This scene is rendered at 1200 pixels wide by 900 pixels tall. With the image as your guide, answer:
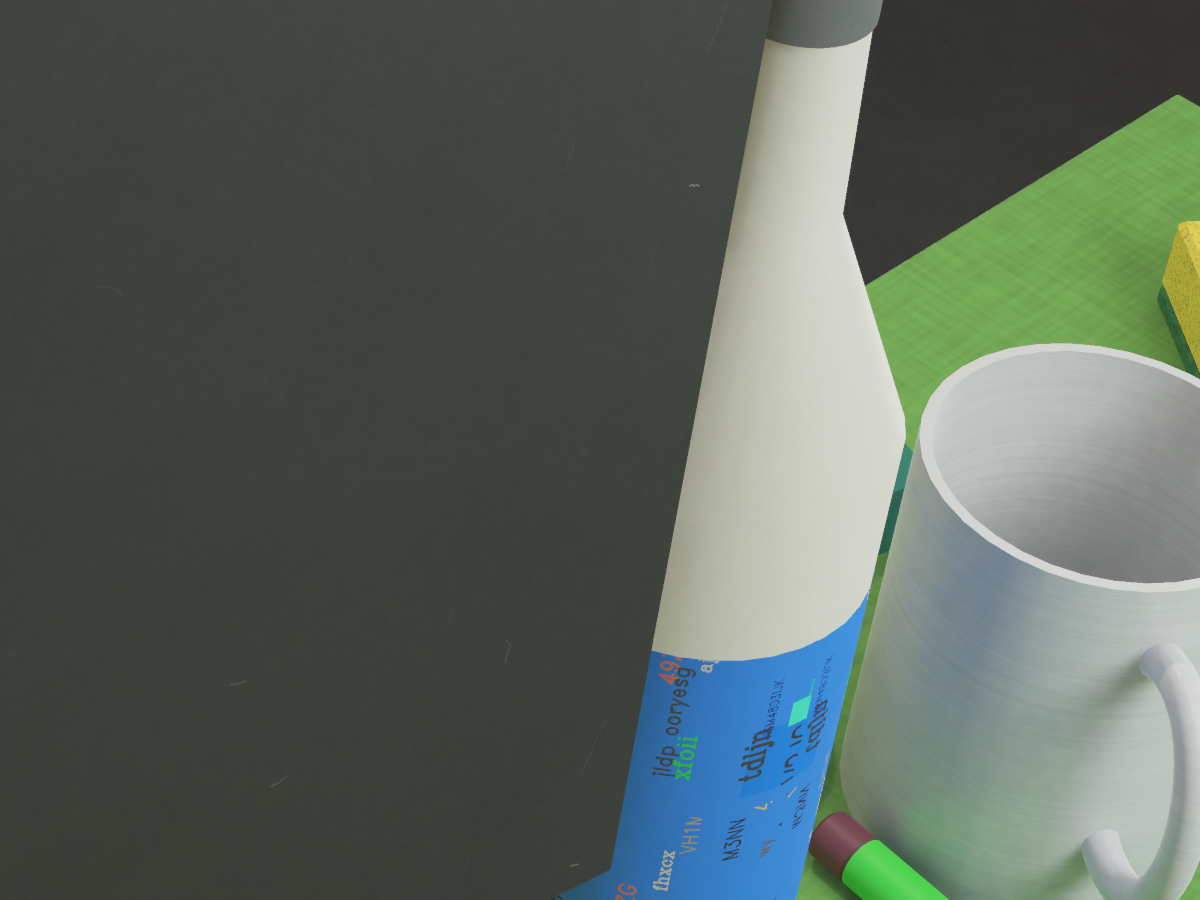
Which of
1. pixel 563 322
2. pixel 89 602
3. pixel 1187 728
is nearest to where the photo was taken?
pixel 89 602

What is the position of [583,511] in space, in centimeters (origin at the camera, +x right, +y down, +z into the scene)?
(-0.3, 1.1, 60.0)

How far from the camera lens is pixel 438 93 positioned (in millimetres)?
512

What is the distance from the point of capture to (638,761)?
2.376 ft

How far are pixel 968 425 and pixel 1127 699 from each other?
0.281 ft

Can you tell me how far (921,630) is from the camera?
83.3cm

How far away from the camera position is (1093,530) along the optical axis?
896 millimetres

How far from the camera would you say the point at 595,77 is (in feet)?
1.746

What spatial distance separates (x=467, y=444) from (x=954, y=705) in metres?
0.294

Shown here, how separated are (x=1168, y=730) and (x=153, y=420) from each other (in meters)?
0.382

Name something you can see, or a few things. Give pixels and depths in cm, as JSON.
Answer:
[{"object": "mug", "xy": [1031, 657], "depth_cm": 81.2}]

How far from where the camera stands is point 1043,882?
857 millimetres

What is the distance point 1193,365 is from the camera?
1040 mm

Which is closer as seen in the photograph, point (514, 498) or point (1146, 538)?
point (514, 498)

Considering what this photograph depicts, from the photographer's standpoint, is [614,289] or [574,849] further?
[574,849]

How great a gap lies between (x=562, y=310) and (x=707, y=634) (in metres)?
0.153

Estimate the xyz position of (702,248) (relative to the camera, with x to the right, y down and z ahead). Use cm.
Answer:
(1.7, -3.3, 57.6)

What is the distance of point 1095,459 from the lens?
882 millimetres
